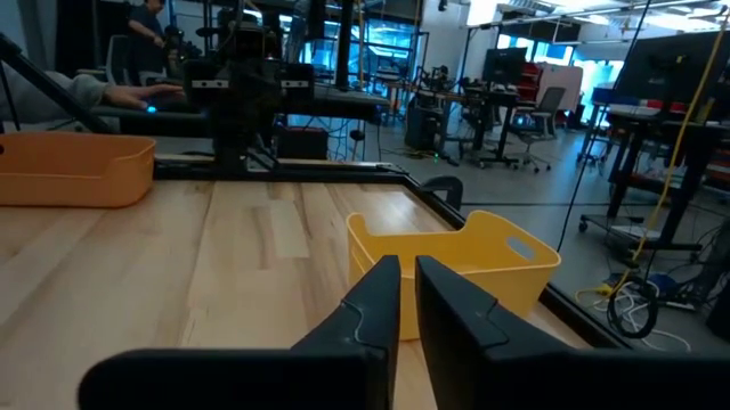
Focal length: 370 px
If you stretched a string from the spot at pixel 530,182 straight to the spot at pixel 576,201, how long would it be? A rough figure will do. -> 0.6 metres
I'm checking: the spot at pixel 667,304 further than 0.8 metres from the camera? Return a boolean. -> True
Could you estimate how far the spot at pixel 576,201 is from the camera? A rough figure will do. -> 3.5 metres
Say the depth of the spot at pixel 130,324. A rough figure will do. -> 0.3 metres
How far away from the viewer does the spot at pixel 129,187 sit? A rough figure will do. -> 0.5 metres
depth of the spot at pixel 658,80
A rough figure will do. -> 1.9 metres
